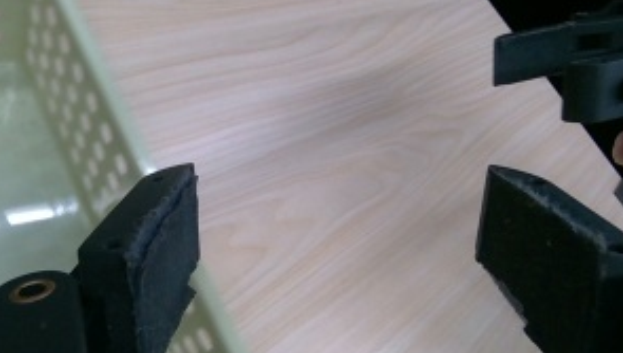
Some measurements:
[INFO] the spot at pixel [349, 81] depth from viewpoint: 37.7 centimetres.
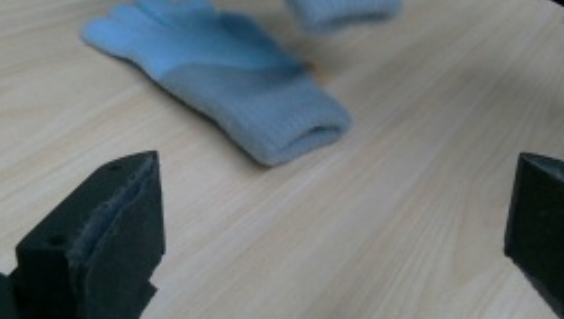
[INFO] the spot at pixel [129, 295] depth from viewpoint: 8.2 centimetres.
